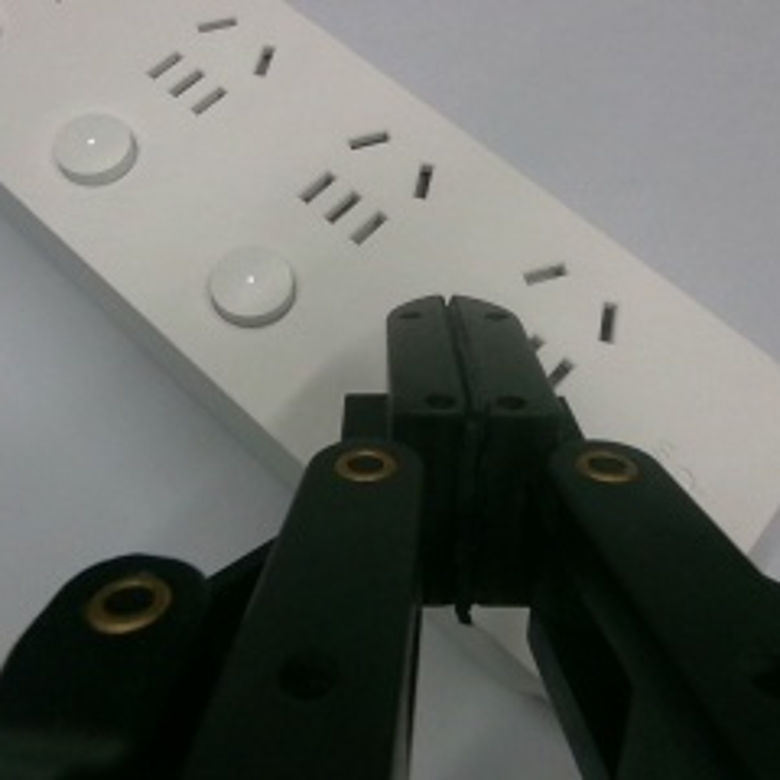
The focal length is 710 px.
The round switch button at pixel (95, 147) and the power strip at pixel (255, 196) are three centimetres apart.
